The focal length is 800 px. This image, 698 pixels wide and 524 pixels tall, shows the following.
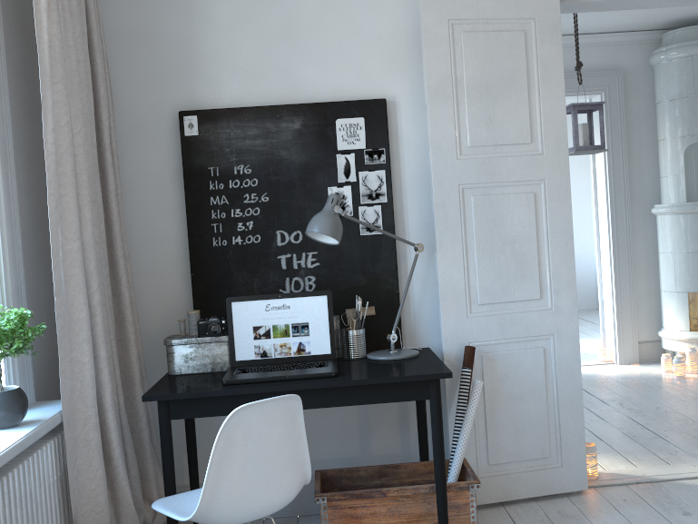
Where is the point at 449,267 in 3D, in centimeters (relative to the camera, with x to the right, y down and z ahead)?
(45, 2, 362)

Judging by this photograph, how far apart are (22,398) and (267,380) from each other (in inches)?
34.3

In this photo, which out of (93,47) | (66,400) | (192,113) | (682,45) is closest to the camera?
(66,400)

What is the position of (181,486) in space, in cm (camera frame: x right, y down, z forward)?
(-78, 105, 378)

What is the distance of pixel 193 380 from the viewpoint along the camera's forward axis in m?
3.23

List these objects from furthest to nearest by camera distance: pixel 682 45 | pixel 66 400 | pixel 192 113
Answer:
1. pixel 682 45
2. pixel 192 113
3. pixel 66 400

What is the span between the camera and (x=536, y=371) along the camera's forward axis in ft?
12.2

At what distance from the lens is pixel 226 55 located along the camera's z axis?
3.72 m

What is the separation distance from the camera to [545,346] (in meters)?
3.73

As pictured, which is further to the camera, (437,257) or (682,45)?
(682,45)

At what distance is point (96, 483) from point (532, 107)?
8.01 ft

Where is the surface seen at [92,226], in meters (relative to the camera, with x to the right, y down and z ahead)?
(-0.96, -0.13, 3.03)

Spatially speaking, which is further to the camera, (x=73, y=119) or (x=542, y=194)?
(x=542, y=194)

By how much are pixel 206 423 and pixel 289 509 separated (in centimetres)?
56

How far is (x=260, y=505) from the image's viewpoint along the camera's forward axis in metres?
2.54

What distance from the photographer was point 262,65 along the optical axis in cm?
372

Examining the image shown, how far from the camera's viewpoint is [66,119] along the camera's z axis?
293 cm

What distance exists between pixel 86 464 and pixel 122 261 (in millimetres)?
875

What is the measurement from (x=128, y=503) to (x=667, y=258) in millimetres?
4948

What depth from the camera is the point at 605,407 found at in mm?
5433

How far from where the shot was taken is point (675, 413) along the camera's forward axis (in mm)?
5127

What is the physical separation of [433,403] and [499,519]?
0.84m

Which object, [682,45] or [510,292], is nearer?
[510,292]
